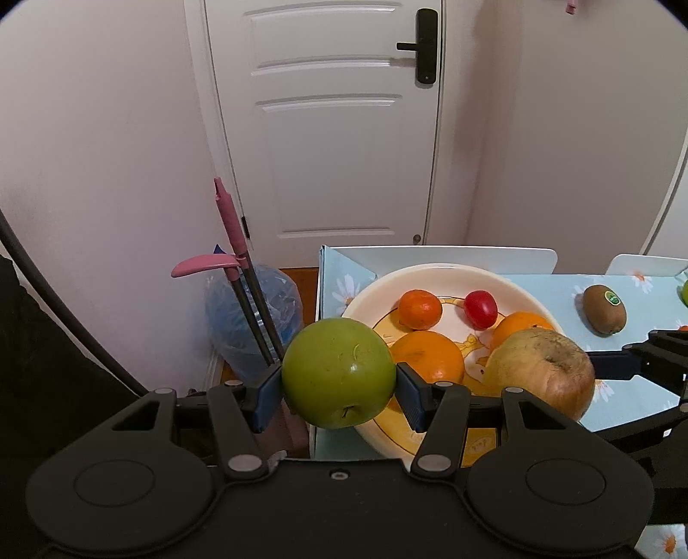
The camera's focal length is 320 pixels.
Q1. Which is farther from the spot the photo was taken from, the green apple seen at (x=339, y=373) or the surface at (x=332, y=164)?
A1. the surface at (x=332, y=164)

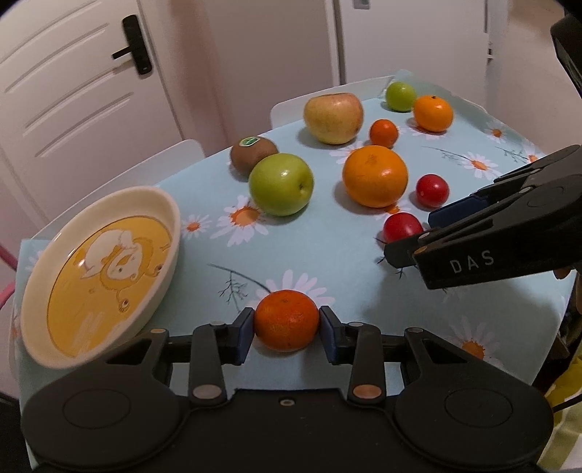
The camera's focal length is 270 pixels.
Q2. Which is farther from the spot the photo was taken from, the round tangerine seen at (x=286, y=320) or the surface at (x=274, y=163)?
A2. the surface at (x=274, y=163)

